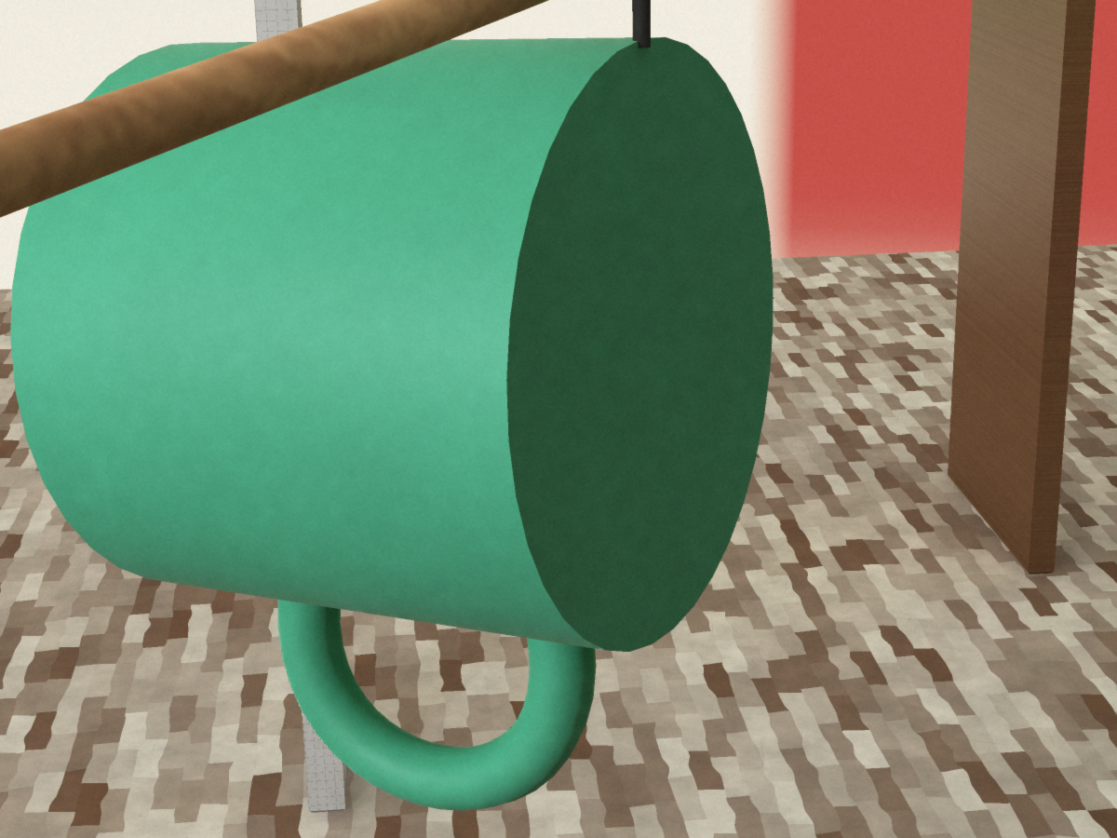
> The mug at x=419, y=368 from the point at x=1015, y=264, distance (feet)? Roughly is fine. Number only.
8
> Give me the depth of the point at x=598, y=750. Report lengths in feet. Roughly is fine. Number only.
7
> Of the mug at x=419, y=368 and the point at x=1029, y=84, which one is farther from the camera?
point at x=1029, y=84
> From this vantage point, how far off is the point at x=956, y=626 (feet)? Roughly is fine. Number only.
8
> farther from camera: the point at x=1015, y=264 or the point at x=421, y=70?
point at x=1015, y=264
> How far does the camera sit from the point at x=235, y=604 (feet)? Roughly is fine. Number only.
8
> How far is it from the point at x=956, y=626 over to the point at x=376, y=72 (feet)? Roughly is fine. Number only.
8
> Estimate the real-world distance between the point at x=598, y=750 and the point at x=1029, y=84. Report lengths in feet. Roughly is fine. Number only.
3
